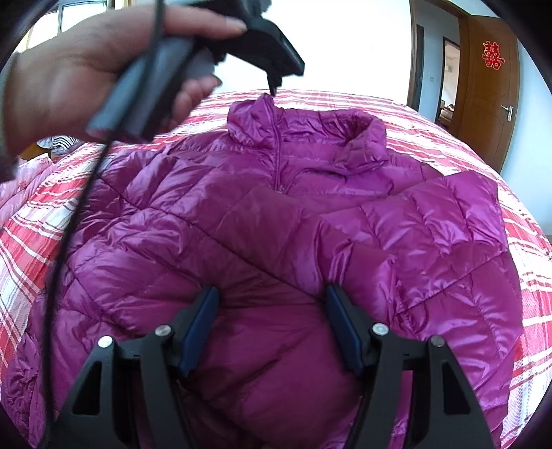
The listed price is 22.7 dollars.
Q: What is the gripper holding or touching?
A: The purple puffer jacket
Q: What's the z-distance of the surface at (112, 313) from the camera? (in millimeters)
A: 89 mm
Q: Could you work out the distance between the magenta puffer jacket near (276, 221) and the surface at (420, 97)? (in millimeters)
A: 4138 mm
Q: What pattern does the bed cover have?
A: It has red, white and yellowish stripes with small decorative designs.
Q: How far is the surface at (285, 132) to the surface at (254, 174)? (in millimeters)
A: 104 mm
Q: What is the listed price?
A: 22.7 dollars
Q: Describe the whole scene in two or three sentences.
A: A shiny purple puffer jacket lies spread out on a bed with a striped, patterned cover. Two dark gripper fingers reach in from the bottom, while a person's hand holds a dark device with a cable at the upper left. An open brown door with a red decoration is in the background.
